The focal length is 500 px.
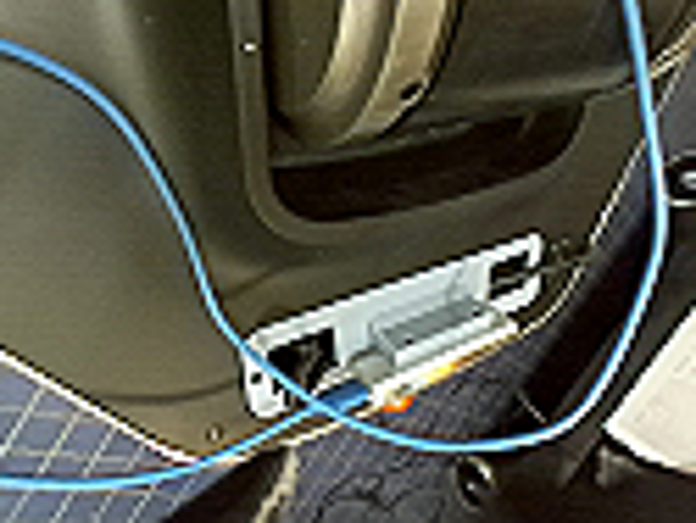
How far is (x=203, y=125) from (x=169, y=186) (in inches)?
1.10

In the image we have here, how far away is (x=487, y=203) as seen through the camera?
0.870 ft

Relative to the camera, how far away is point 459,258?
304 mm

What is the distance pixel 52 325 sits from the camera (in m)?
0.192

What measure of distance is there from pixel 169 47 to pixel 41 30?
0.039 metres

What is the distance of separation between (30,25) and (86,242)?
7.4 centimetres

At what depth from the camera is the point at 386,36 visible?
0.437 feet

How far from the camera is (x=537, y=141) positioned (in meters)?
0.296

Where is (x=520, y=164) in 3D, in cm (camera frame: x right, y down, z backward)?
(9.8, -5.5, -28.4)

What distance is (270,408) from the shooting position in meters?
0.258

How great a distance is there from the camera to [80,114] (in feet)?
0.572

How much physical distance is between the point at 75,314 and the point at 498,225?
0.237 meters

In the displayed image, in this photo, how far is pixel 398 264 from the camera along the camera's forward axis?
279mm

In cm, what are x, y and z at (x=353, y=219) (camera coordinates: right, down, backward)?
(0.2, -1.9, -22.3)

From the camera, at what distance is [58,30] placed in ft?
0.544

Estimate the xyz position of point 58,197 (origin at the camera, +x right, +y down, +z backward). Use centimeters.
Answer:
(-10.4, -2.3, -18.0)

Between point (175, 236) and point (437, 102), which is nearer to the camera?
point (437, 102)

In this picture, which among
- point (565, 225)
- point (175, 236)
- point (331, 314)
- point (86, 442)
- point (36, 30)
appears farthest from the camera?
point (86, 442)

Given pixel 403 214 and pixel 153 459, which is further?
pixel 153 459

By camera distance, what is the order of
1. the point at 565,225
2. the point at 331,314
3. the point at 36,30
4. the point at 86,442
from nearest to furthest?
the point at 36,30 < the point at 331,314 < the point at 565,225 < the point at 86,442

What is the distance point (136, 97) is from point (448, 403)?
939 millimetres

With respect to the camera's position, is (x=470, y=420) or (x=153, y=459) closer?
(x=153, y=459)

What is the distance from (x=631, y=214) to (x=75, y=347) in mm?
1164
